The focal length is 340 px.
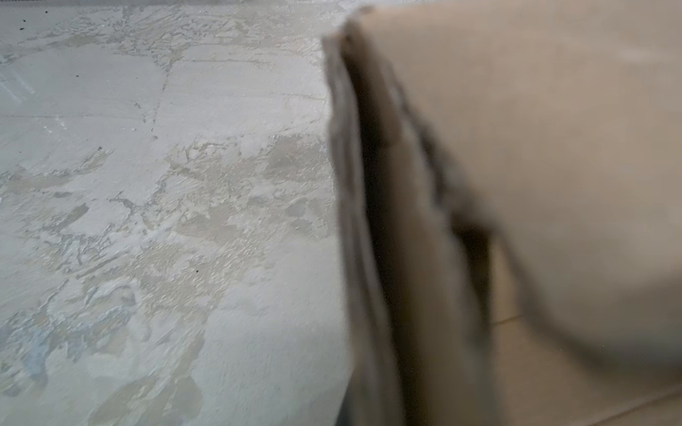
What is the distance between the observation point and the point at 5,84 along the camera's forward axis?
316 millimetres

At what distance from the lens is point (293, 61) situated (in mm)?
300

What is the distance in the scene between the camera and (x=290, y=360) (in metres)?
0.171

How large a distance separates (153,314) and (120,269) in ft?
0.120

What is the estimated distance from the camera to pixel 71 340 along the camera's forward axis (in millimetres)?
190

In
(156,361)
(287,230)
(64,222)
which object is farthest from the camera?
(64,222)

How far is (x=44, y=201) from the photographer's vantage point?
240 mm

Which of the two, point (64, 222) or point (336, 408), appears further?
point (64, 222)

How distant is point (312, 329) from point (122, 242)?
0.417 ft

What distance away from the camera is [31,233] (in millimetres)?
228

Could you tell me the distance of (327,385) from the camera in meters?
0.163

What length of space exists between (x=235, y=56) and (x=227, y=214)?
0.164 m

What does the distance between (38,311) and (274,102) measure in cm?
18.3

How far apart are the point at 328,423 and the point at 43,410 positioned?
0.427 ft

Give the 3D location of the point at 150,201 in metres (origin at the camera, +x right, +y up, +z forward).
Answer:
(-0.120, 0.008, 0.231)

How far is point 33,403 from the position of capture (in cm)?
17.6

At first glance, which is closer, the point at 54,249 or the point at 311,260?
the point at 311,260

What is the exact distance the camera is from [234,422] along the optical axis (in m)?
0.161

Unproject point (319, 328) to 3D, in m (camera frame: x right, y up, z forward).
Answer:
(-0.010, -0.054, 0.177)

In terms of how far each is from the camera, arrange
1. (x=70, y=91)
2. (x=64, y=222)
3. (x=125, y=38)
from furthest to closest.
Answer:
(x=125, y=38) → (x=70, y=91) → (x=64, y=222)

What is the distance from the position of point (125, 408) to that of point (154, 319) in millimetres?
38

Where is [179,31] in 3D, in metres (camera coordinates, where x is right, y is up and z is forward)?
(-0.156, 0.168, 0.341)

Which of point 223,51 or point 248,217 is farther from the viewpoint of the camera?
point 223,51
